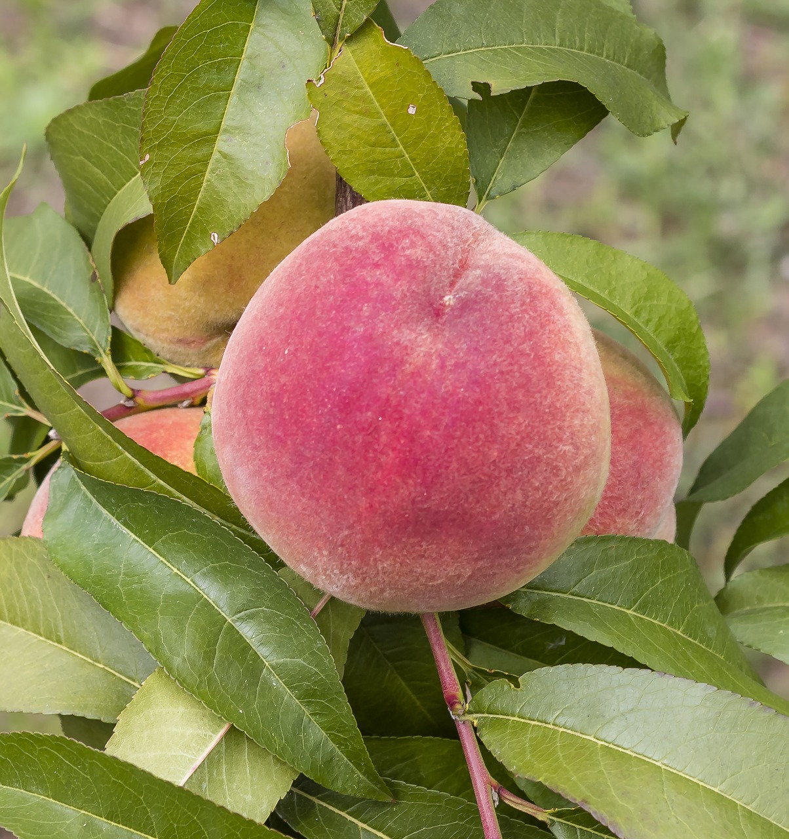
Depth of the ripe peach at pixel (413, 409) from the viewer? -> Approx. 23.6cm.
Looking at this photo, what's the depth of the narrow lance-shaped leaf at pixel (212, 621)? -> Approx. 27.3cm.
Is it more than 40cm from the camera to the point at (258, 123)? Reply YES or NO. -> NO.
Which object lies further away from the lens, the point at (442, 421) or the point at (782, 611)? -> The point at (782, 611).
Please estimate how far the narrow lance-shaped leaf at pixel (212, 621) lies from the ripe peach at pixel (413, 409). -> Approx. 7.0cm.
